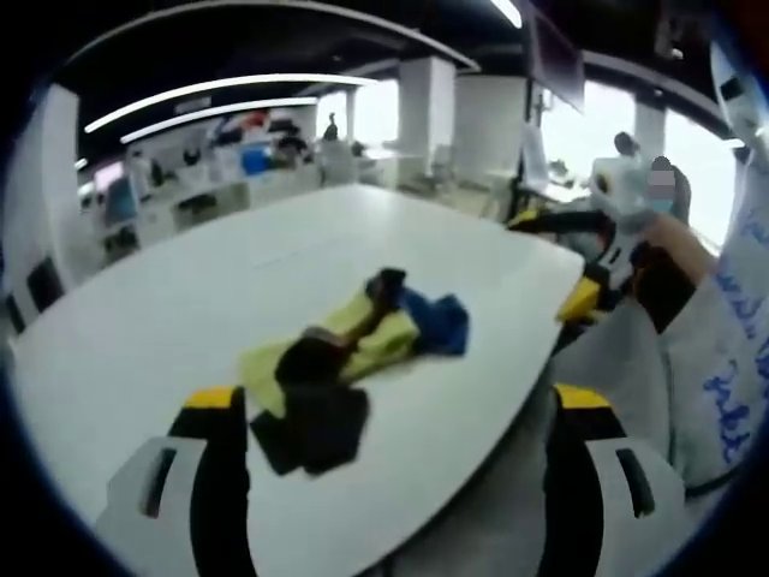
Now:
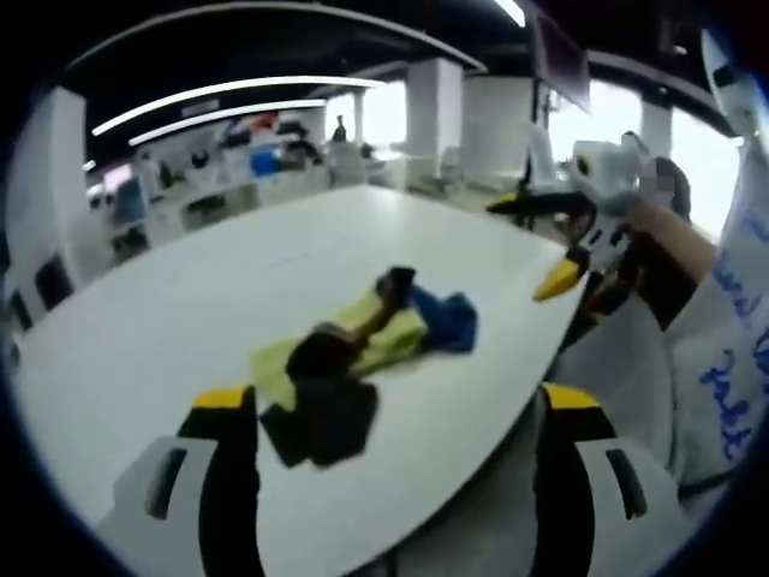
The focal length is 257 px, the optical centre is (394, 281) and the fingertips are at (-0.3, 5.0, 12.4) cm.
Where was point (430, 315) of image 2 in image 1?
[422, 318]
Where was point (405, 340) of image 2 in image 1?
[396, 344]
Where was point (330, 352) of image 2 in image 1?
[319, 359]
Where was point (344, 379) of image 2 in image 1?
[334, 384]
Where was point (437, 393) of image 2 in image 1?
[430, 398]
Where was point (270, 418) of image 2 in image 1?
[261, 426]
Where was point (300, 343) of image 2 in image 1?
[290, 346]
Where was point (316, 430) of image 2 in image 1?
[307, 438]
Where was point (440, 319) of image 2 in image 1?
[431, 321]
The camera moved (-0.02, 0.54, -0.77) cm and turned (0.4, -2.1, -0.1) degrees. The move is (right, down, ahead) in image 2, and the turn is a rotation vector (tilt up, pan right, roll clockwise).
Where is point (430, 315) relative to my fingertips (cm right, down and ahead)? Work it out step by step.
In image 1: (422, 318)
Lens distortion: small
Corrected for the turn = (422, 318) rotated by (-0.4, 2.1, 0.1) degrees = (432, 320)
Shift in y = 320 − 315 = 5 px, too small to triangulate
Estimated depth ≈ 35.8 cm
Right of the camera ≈ 5.2 cm
Down from the camera ≈ 4.8 cm
Offset = (right, down, depth) − fingertips = (5.2, 4.8, 35.8) − (-0.3, 5.0, 12.4) = (5.5, -0.2, 23.4) cm
Between the fingers? no
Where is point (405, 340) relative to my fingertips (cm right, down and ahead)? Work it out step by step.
In image 1: (396, 344)
Lens distortion: small
Corrected for the turn = (396, 344) rotated by (-0.4, 2.1, 0.1) degrees = (405, 346)
Shift in y = 346 − 340 = 6 px, too small to triangulate
Estimated depth ≈ 33.3 cm
Right of the camera ≈ 1.5 cm
Down from the camera ≈ 7.8 cm
Offset = (right, down, depth) − fingertips = (1.5, 7.8, 33.3) − (-0.3, 5.0, 12.4) = (1.8, 2.8, 20.9) cm
Between the fingers? no
